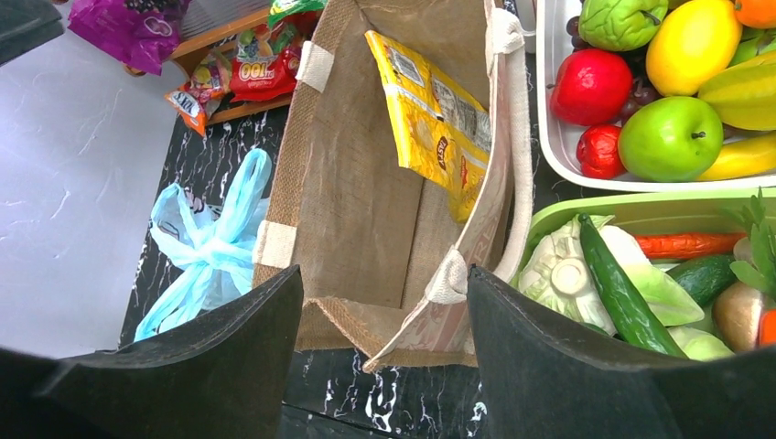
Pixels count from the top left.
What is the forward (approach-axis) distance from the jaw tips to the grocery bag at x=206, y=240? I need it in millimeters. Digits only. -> 157
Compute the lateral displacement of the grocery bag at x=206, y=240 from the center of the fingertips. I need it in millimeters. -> left by 175
